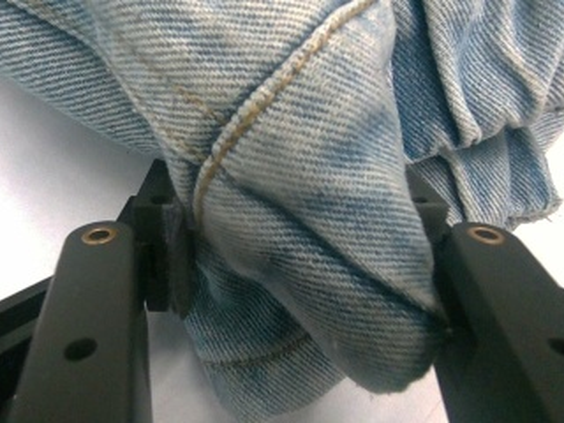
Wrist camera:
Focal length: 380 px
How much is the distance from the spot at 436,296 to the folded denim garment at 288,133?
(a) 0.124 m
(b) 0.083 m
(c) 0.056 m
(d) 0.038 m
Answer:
d
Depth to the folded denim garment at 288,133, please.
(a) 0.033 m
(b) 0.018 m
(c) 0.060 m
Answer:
c
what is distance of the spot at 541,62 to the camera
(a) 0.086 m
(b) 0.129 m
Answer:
a
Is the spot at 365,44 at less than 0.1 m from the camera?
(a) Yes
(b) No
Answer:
a
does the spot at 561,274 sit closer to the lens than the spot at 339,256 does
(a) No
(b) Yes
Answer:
a
